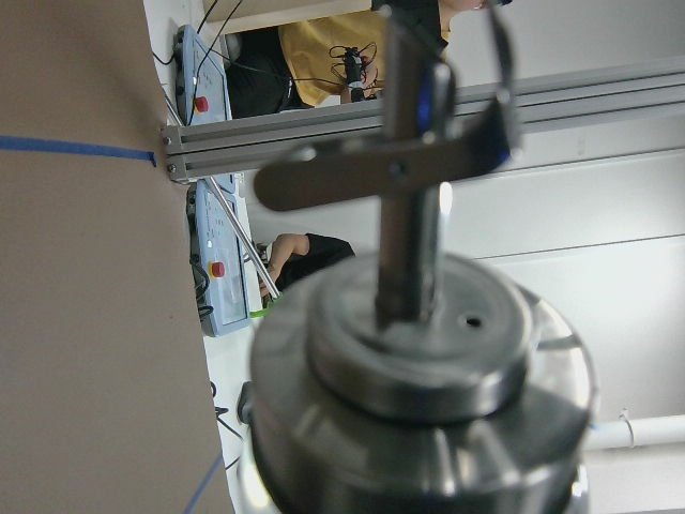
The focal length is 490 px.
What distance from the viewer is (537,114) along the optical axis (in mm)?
562

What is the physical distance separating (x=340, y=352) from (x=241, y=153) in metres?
0.507

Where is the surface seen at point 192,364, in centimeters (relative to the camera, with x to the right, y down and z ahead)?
(-18.8, 13.5, 61.2)

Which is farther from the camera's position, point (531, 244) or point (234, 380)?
point (531, 244)

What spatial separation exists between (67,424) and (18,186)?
0.181 m

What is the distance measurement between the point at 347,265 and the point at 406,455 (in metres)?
0.059

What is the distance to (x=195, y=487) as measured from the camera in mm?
584

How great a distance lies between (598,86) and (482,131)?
546 millimetres

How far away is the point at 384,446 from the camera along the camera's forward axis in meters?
0.108

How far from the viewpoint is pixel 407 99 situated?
0.109m

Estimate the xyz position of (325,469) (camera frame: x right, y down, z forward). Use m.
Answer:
(-0.004, 0.046, 0.107)

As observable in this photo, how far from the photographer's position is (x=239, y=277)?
1087 mm

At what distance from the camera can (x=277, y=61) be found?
153.3cm

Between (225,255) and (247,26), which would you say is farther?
(247,26)

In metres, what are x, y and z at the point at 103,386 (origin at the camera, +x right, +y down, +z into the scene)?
(-0.208, 0.113, 0.427)

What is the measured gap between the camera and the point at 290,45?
150.9cm

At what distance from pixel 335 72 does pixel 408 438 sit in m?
1.557

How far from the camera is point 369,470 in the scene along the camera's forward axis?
104 millimetres

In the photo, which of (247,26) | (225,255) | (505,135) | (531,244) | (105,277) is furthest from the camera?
(531,244)

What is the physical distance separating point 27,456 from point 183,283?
0.301 m

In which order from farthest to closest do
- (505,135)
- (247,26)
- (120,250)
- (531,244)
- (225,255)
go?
(531,244) → (247,26) → (225,255) → (120,250) → (505,135)

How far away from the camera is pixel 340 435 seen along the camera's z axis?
0.110 meters

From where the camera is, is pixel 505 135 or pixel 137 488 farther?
pixel 137 488
